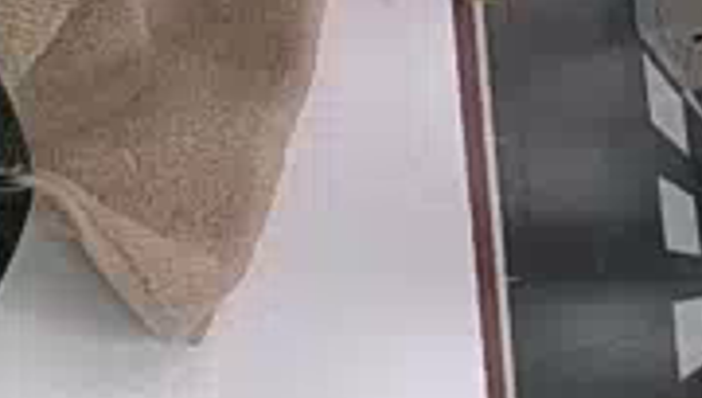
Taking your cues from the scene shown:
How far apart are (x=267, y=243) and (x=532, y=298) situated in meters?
3.114

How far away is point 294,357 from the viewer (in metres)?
0.352

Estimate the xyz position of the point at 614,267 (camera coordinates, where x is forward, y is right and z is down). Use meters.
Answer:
(4.785, 1.455, 0.376)

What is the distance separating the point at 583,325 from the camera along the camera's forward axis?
13.123 feet

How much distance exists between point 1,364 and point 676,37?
291.19 inches

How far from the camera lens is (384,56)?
0.462m

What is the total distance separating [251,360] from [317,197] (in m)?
0.088

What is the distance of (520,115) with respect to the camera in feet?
11.457

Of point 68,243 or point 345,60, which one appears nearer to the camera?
point 68,243

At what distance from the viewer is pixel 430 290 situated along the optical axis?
47.5cm

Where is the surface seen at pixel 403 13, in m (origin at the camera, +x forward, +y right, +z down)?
(0.490, 0.030, -0.108)

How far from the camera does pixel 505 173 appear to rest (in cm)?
322.5

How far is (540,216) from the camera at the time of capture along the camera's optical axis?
359.0cm

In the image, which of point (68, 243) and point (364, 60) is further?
point (364, 60)

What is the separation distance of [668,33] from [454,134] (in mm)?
6978

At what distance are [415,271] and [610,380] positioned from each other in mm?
4176

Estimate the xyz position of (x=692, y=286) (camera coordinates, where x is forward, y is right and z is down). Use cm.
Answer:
(731.8, 288.0, 73.9)

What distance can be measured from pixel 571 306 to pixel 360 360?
11.838ft

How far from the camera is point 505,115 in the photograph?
3311mm

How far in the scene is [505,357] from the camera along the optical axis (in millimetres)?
2975
